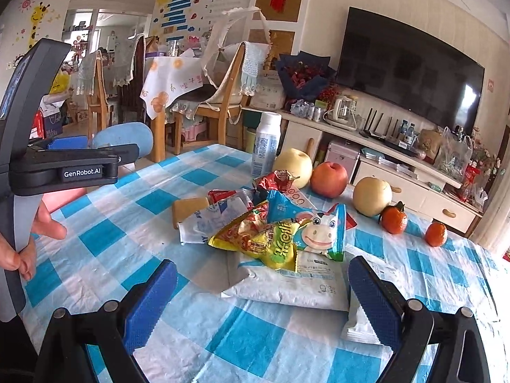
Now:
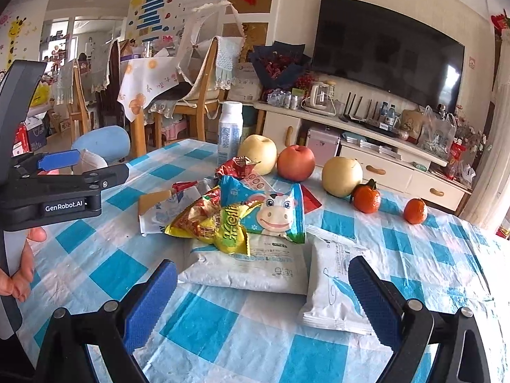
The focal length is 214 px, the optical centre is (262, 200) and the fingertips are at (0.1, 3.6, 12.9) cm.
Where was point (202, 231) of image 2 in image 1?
[252, 246]
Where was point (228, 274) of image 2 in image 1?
[279, 291]
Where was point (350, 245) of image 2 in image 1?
[382, 265]
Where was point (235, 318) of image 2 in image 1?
[282, 333]
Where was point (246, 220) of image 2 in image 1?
[295, 237]
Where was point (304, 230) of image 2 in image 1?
[343, 248]
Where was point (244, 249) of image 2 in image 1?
[291, 265]
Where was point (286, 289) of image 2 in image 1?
[330, 306]
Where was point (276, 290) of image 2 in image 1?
[322, 306]
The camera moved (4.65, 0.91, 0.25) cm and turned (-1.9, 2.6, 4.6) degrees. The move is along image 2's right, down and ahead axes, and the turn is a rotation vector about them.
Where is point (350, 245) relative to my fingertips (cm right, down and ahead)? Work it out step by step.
Match in image 1: (382, 265)
Lens distortion: too large to triangulate
Estimated depth ≈ 26.5 cm
Right of the camera ≈ 11.8 cm
Down from the camera ≈ 6.0 cm
From the fingertips = (right, down, depth) - fingertips = (11.8, 6.0, 26.5) - (0.1, 3.6, 12.9) = (11.7, 2.4, 13.6) cm
Between the fingers? no
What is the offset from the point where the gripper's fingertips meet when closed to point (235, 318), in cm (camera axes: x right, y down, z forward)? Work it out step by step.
Match in image 1: (282, 333)
Lens distortion: too large to triangulate
Estimated depth ≈ 17.7 cm
Right of the camera ≈ -2.6 cm
Down from the camera ≈ 11.1 cm
From the fingertips = (right, down, depth) - fingertips = (-2.6, 11.1, 17.7) - (0.1, 3.6, 12.9) = (-2.7, 7.5, 4.8) cm
Between the fingers? no
